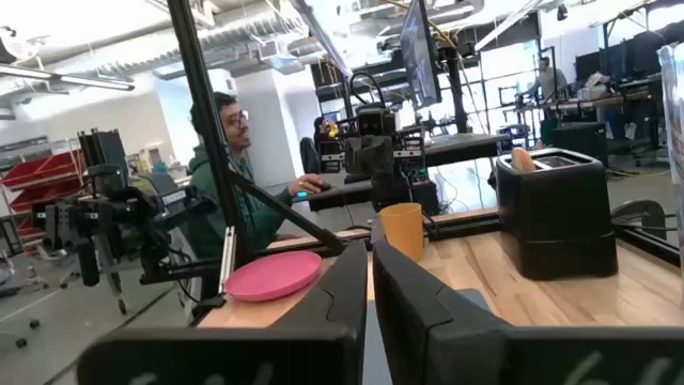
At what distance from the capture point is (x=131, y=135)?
3918 mm

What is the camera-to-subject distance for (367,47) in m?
4.861

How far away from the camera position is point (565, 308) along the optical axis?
1.404 feet

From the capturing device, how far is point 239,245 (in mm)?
792

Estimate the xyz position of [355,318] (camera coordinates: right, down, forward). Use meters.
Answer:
(0.003, 0.021, 0.060)

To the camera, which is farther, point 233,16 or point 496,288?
point 233,16

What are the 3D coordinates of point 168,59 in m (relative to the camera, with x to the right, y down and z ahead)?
(-1.906, -1.503, 3.817)

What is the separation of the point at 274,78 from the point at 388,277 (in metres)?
5.257

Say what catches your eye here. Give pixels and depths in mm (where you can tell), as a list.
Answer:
- tan cup (401,231): 654 mm
- person (253,212)

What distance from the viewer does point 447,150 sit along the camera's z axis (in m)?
1.147

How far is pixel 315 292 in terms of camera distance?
2.80 inches

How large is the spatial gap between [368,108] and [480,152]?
64.3 cm

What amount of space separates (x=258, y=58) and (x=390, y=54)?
187.9 centimetres

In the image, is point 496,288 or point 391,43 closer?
point 496,288

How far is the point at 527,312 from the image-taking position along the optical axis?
1.423ft

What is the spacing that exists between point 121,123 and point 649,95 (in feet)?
19.259

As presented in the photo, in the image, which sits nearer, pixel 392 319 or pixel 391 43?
pixel 392 319

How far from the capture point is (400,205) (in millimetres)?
713
